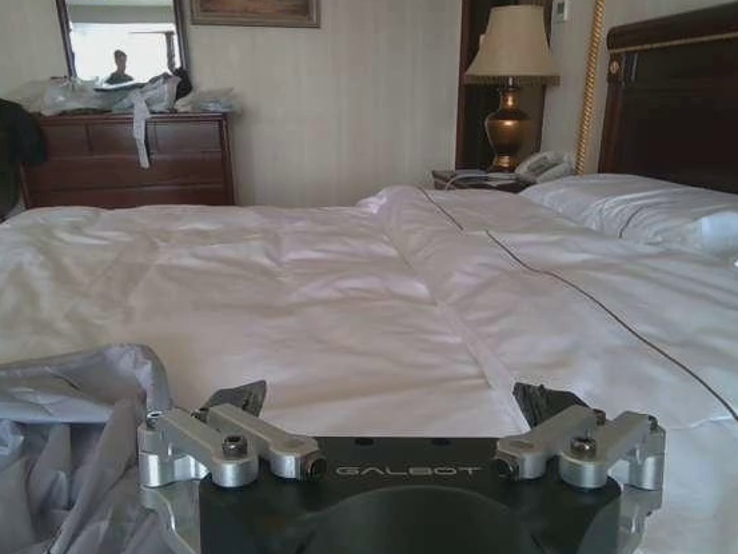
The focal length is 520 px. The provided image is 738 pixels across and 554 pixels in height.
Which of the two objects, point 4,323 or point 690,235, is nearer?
point 4,323

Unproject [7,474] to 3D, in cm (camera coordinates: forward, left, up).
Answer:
(45.0, 31.5, -17.2)

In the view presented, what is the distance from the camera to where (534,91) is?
2556 mm

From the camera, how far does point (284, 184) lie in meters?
3.680

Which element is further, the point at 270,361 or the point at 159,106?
the point at 159,106

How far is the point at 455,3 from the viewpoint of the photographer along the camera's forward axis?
3516 millimetres

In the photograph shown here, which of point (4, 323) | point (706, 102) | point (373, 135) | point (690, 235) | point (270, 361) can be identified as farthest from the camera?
point (373, 135)

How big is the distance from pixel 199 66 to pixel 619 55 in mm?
2519

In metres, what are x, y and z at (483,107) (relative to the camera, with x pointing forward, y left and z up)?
(3.631, -0.800, 1.185)

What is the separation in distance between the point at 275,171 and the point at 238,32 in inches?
35.92

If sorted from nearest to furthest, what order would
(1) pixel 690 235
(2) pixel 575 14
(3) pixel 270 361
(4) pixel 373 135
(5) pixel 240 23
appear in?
(3) pixel 270 361 < (1) pixel 690 235 < (2) pixel 575 14 < (5) pixel 240 23 < (4) pixel 373 135

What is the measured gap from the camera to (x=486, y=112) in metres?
3.639

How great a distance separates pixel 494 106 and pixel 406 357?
10.775 feet

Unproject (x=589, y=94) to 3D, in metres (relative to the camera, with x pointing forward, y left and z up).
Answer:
(2.227, -0.945, 0.786)

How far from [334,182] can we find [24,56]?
6.726ft

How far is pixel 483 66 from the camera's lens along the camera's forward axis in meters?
2.375

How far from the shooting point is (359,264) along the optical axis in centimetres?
110.5

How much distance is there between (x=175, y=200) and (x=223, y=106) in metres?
0.627

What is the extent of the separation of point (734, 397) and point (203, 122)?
297.0cm

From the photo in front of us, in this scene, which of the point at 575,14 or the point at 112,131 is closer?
the point at 575,14

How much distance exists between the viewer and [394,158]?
3778mm

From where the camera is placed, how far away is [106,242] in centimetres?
130.9

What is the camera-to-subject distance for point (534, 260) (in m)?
0.941
